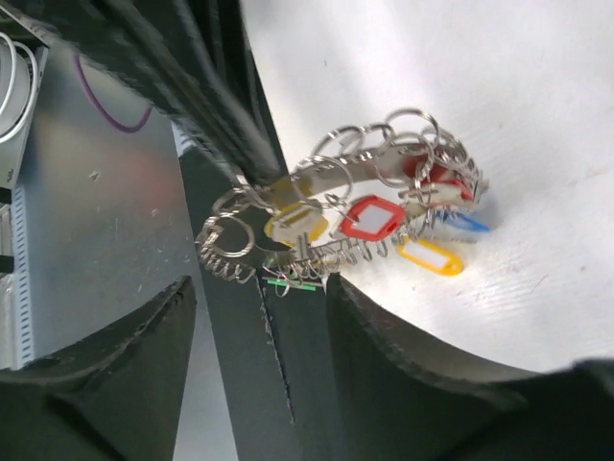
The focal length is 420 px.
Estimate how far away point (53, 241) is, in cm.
60.0
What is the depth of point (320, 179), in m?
0.155
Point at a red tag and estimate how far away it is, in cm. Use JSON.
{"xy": [374, 218], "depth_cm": 17.2}
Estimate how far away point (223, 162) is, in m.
0.148
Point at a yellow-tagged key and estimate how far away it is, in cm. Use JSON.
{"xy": [425, 254], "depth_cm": 30.8}
